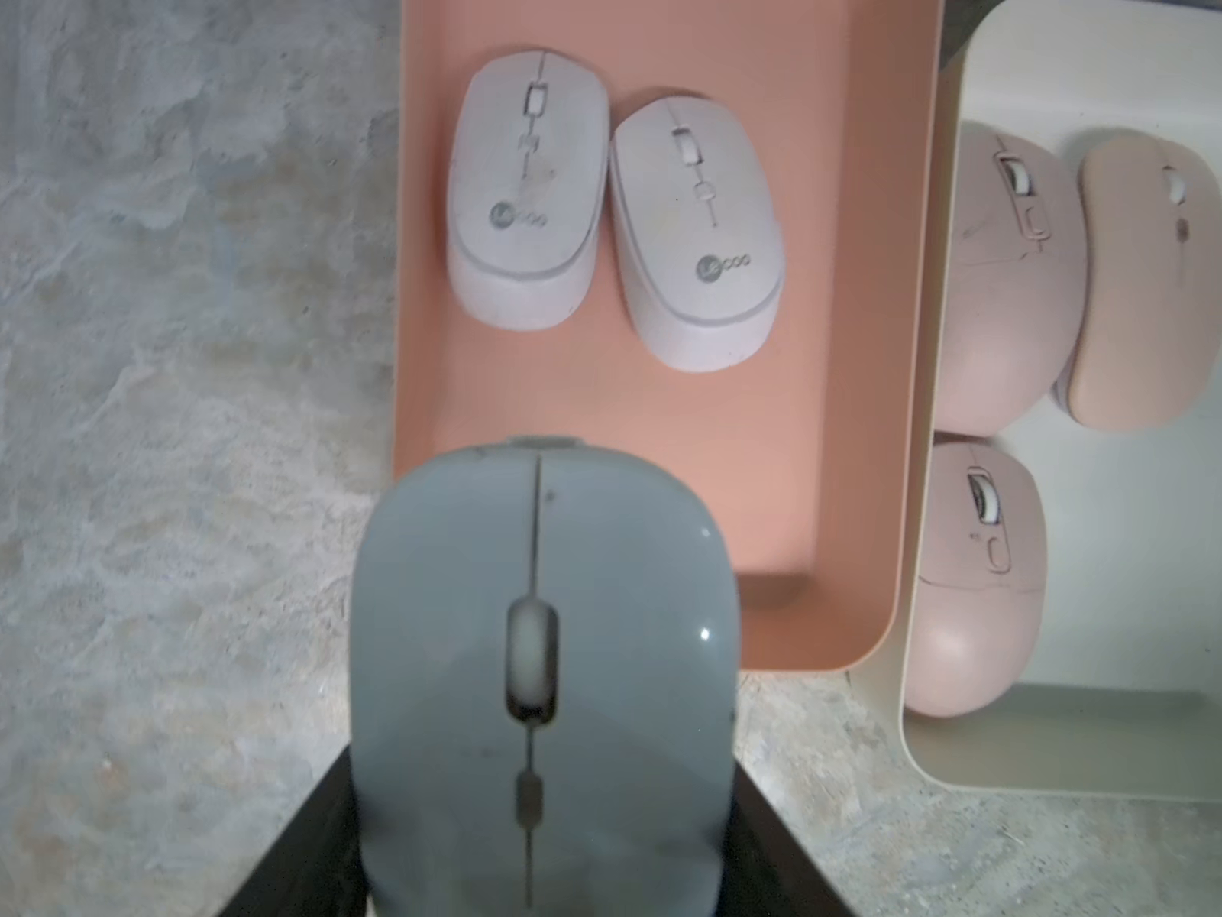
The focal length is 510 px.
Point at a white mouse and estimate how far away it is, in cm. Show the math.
Position in the image: (527, 166)
Opposite edges: (510, 328), (541, 50)
Apparent size = √((541 − 510)² + (328 − 50)²) = 280 px
Physical size ≈ 10.2 cm
Depth = focal length × physical size ÷ apparent size = 510 × 10.2 ÷ 280 = 18.6 cm
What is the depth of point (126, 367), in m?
0.215
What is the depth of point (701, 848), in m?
0.066
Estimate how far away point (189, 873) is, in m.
0.229
